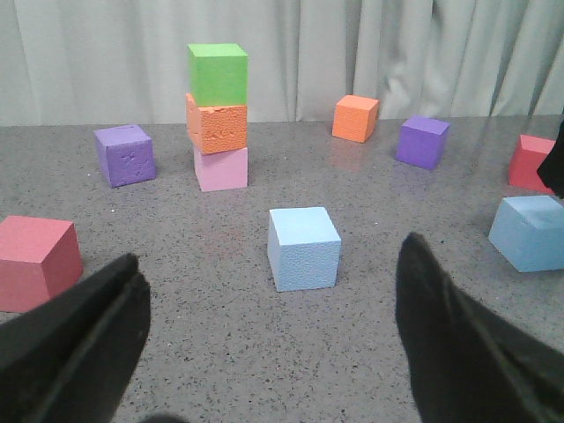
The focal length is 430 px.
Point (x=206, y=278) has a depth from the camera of 43.4 centimetres.
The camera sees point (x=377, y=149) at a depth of 72.8 centimetres.
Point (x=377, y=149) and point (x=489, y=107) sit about 33.9 centimetres from each other.
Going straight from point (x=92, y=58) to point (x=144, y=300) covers 69.6 centimetres.
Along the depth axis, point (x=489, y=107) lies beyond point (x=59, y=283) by 52.1 centimetres.
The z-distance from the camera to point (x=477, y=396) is 7.7 centimetres.
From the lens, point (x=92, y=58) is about 69.6 centimetres away.
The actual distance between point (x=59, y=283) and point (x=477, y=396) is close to 38.7 centimetres.
